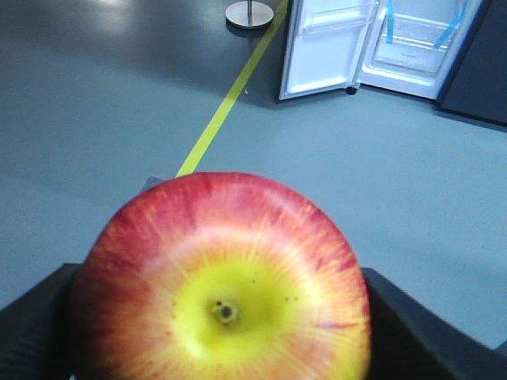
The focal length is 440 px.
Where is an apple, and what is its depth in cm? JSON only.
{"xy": [222, 291], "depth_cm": 9.8}
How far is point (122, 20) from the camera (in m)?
2.509
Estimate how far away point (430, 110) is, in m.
1.976
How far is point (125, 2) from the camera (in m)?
2.654
